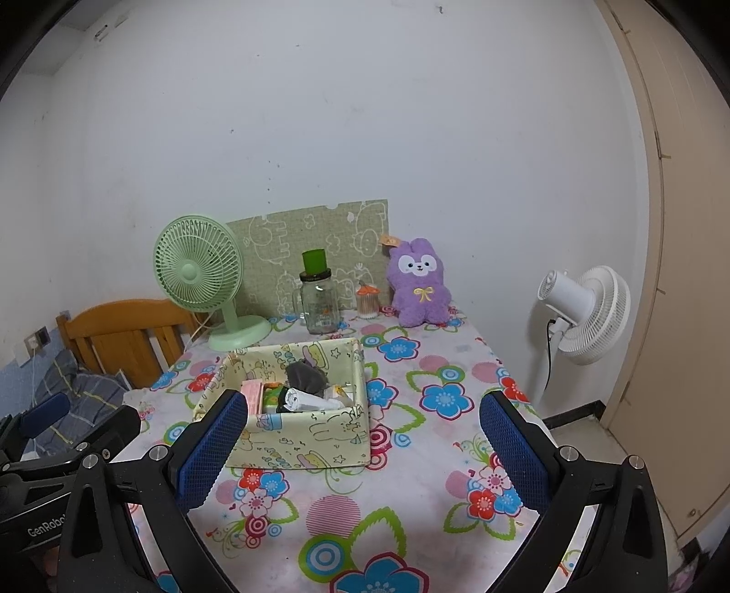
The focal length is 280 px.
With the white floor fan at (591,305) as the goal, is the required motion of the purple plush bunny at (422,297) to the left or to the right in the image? right
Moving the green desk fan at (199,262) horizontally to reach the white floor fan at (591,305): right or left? right
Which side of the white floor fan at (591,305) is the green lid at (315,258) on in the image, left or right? left
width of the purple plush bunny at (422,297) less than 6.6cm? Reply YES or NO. NO
